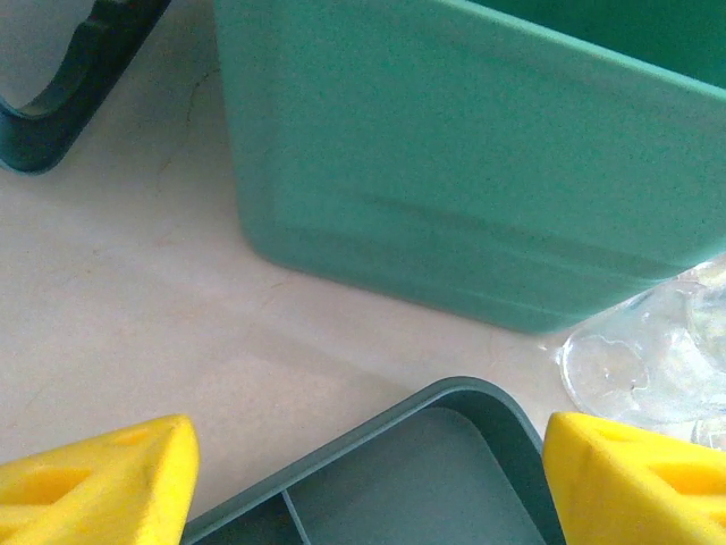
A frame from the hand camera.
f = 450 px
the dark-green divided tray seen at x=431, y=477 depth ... 15.5 cm
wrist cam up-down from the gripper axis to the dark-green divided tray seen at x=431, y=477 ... 5.9 cm down
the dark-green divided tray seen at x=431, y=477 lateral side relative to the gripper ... right
